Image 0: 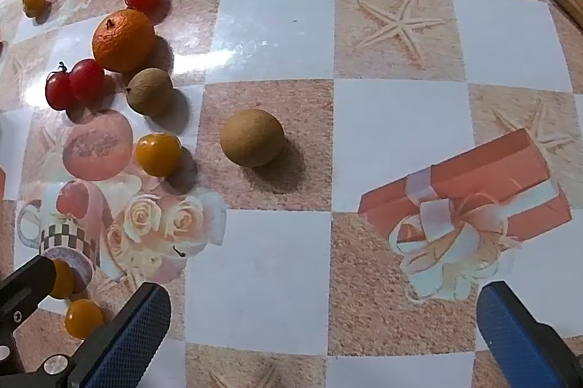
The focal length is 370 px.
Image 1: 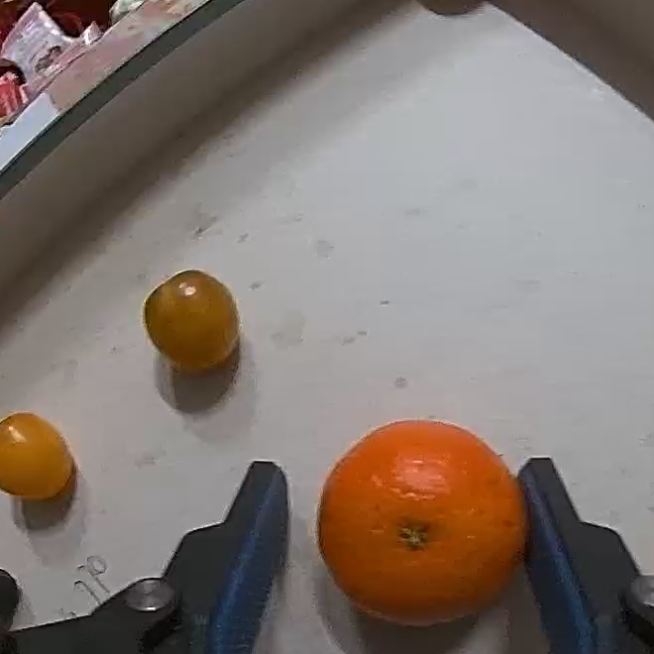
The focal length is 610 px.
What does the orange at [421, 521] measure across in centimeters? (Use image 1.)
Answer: I'd put it at 3.7 centimetres.
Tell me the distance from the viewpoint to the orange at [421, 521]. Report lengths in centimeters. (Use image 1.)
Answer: About 9.7 centimetres.
